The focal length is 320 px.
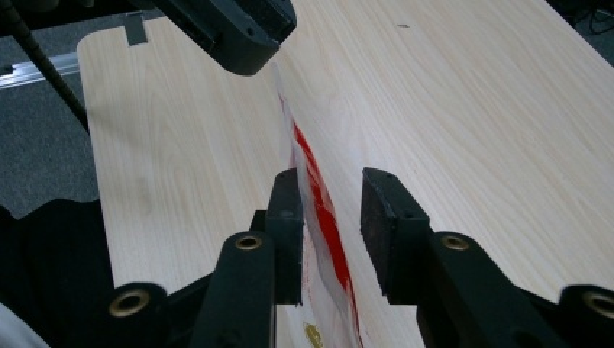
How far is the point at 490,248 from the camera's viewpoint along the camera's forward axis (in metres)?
0.286

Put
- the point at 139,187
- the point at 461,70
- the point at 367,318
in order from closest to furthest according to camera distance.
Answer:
the point at 367,318, the point at 139,187, the point at 461,70

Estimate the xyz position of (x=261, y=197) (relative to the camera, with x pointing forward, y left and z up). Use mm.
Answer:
(293, 42, -23)

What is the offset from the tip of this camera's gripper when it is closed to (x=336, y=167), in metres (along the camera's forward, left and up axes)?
(0.198, -0.021, 0.013)

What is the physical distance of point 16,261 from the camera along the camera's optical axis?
1.033ft

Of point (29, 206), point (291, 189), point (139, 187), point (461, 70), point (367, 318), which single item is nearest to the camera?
point (291, 189)

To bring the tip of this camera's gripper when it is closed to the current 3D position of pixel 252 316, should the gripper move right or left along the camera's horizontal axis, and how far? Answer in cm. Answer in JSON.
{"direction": "left", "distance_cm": 1.7}

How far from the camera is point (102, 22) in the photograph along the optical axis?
112.7cm

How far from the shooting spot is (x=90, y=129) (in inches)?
12.28

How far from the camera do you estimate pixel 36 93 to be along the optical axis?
1.015 metres

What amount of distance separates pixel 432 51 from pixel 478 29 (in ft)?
0.260

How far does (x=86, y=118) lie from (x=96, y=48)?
0.286 feet

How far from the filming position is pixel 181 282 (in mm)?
260

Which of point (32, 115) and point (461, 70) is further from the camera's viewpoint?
point (32, 115)

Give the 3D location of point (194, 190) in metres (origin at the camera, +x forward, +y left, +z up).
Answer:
(0.292, 0.104, -0.016)

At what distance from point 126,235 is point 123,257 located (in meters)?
0.019

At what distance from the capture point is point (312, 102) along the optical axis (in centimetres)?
34.1

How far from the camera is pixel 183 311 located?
0.064 metres

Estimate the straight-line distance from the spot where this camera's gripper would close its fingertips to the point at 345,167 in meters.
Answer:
0.201

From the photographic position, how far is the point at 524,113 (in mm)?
350

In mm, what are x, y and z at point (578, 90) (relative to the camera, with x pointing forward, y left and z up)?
(369, -321, 98)

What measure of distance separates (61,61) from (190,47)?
99.3 cm

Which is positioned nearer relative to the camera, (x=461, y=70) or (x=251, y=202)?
(x=251, y=202)

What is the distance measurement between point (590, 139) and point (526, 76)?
9.8 centimetres

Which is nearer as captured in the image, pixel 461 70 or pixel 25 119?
pixel 461 70

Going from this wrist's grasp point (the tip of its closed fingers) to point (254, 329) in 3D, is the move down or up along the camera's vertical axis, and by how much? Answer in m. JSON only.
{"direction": "down", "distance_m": 0.017}

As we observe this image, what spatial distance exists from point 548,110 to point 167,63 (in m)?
0.433
